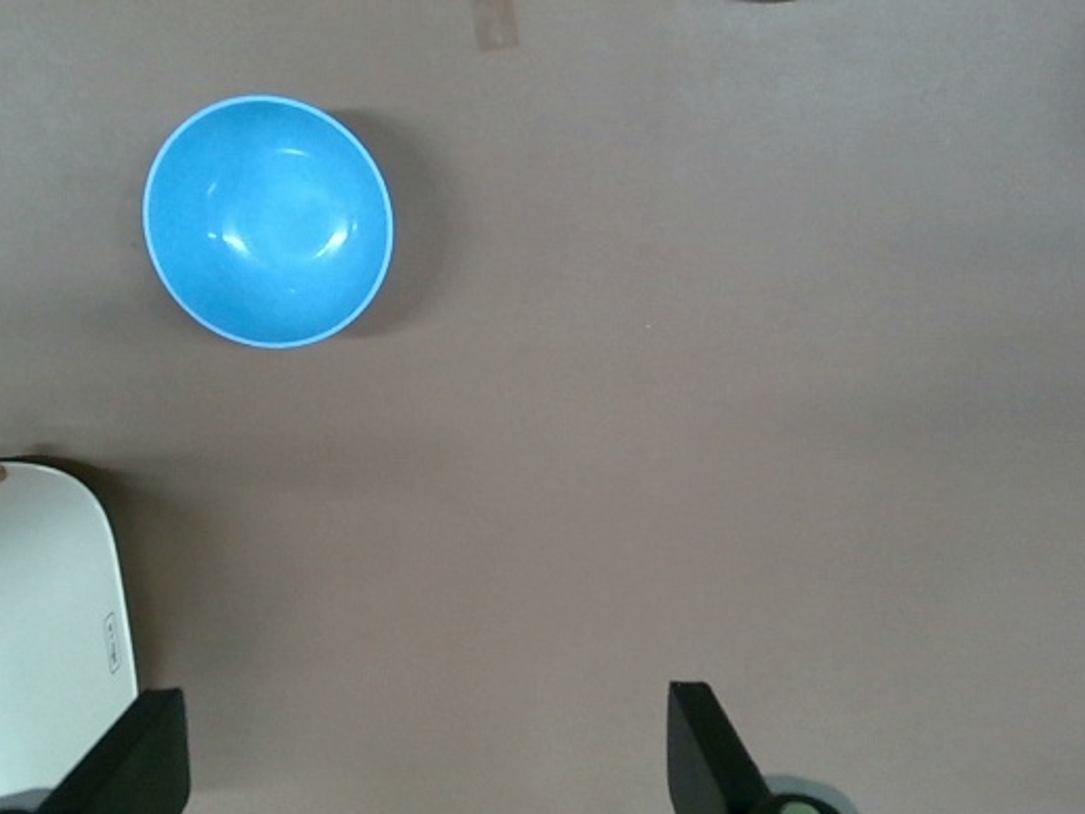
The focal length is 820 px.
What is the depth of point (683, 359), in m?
0.52
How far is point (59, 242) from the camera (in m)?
0.49
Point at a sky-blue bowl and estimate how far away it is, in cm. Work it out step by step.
Position in the image: (269, 210)
Edge pixels: (267, 97), (267, 347)
Span in pixels = 347 − 97 = 250 px
Real span ≈ 13.4 cm
Distance from the camera = focal length × real span ÷ span in pixels = 820 × 13.4 ÷ 250 = 44.0 cm
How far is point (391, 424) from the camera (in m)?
0.53
